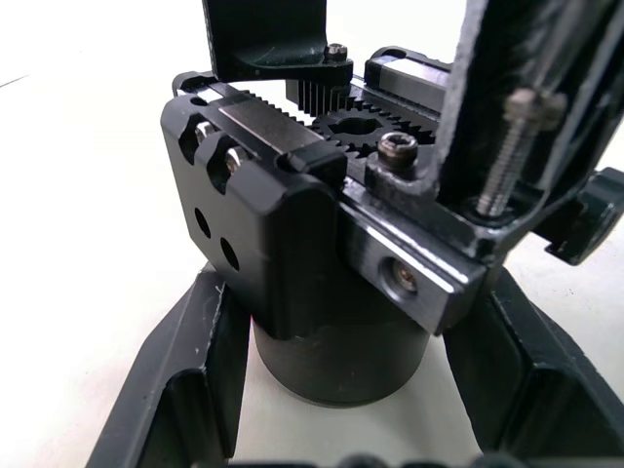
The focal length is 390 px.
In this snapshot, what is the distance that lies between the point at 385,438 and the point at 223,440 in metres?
0.041

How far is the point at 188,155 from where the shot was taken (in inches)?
2.66

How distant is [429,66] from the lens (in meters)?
0.077

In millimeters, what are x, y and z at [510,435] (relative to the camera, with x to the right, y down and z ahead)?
(35, 35, 65)

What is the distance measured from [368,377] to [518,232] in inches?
1.88

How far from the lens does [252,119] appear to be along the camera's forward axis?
0.067m

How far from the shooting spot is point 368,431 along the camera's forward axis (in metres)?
0.089

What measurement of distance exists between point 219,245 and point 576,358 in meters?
0.062

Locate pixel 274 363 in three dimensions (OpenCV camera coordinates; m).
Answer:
(-0.008, 0.031, 0.089)

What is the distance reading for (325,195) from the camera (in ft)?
0.182

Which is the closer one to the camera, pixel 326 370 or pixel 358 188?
pixel 358 188

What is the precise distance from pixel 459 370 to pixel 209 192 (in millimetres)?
61

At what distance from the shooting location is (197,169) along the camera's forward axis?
6.4 cm

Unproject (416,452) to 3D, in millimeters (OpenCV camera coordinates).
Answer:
(25, 50, 86)

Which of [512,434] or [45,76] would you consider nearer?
[512,434]

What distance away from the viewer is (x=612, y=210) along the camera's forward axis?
0.207 feet

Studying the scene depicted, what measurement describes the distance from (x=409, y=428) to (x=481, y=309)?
39mm

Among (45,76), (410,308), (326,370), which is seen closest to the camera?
(410,308)

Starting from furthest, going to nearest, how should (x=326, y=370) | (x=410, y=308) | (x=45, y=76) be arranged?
(x=45, y=76)
(x=326, y=370)
(x=410, y=308)

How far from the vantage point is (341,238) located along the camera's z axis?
0.198 ft

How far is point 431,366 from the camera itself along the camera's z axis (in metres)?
0.098

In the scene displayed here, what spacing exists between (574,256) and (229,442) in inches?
2.82

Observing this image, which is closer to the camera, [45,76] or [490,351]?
[490,351]
